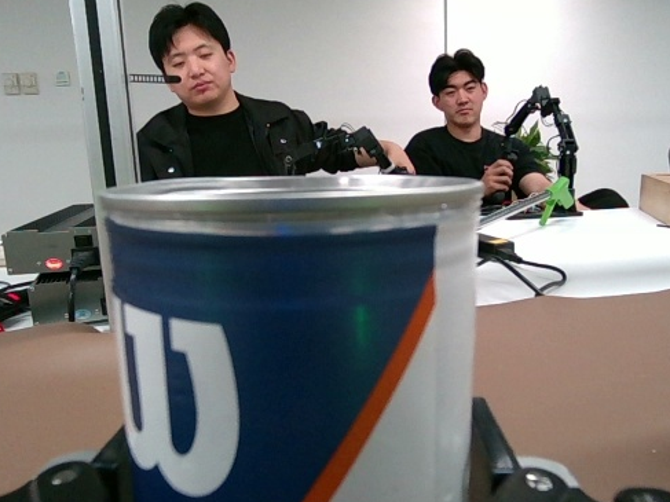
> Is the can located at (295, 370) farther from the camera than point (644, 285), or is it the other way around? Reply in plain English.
Between the can located at (295, 370) and point (644, 285), the object deeper in the scene is point (644, 285).
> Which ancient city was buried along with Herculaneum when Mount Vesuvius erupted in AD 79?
Pompeii was buried in that eruption.
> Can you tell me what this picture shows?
A blue, white and orange cylindrical container stands close to the camera, with two people in dark clothes sitting behind it near robot arm equipment.
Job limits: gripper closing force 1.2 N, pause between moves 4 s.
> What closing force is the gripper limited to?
1.2 N
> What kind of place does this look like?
An indoor workspace or robotics lab
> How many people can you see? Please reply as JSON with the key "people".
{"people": 2}
